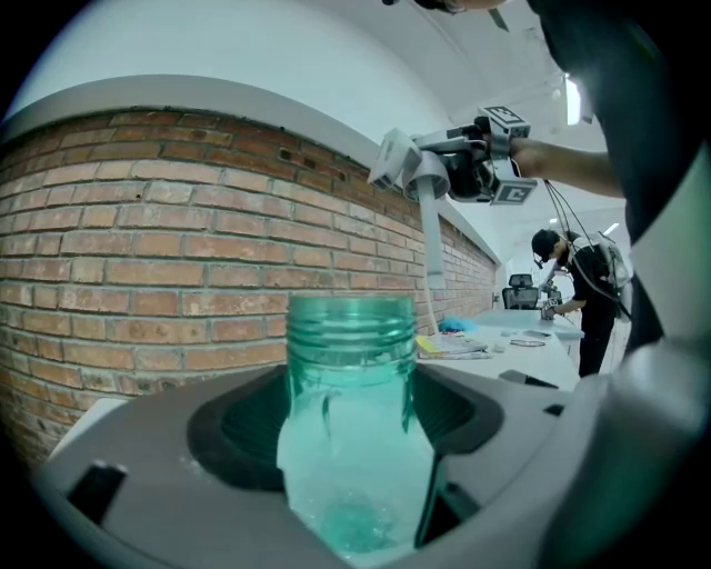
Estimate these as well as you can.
**Question:** Is point (351, 395) located more distant from the camera compared to point (207, 346)? Write 1 for yes and 0 for no.
**Answer:** 0

**Question:** How far off is point (339, 348) from whoever took this picture, in centimetres? Leave out the unit.
**Answer:** 6.3

**Question:** If you measured straight from point (210, 308) to point (394, 270) with a ruler, what would you get, in centimetres? Leave out the unit.
**Answer:** 59.5

**Question:** Which is closer to where the photo was taken from, point (343, 162) or point (210, 308)?
**Answer:** point (210, 308)

**Question:** Farther one, point (368, 315) or point (394, 270)?
**Answer:** point (394, 270)

**Question:** Next, the distance between point (343, 162) and point (351, 395). (Unit: centimetres) Leave out the unit.
**Answer:** 65.7

